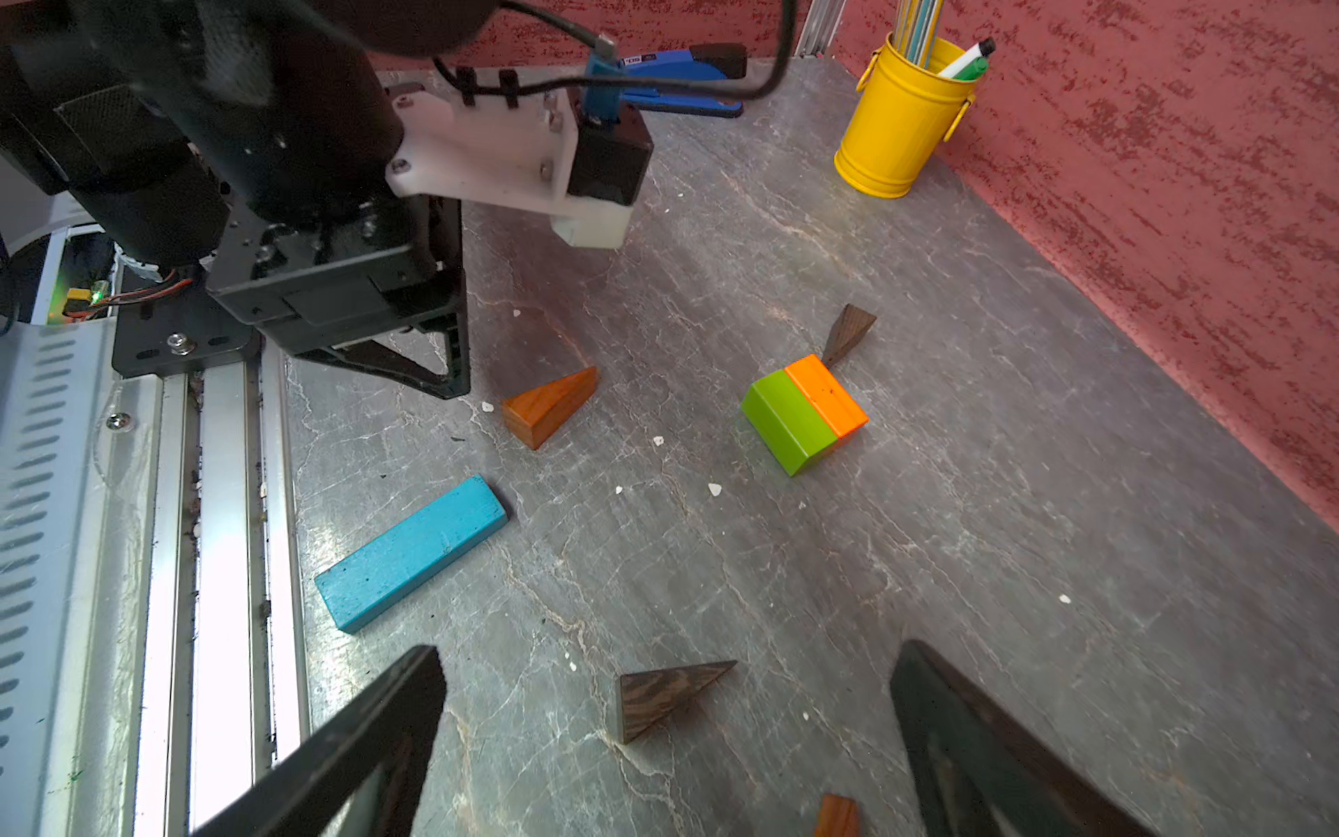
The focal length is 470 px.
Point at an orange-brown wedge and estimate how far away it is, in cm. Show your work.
Pixel: (551, 406)
Edge pixels: (508, 430), (591, 395)
Size in the image = sqrt((591 - 508)^2 + (430 - 395)^2) = 90 px
Physical size: about 5.9 cm
Distance = focal length * physical size / size in the image = 470 * 5.9 / 90 = 30.8 cm
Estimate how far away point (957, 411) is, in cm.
37.8
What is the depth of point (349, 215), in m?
0.16
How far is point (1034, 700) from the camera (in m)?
0.27
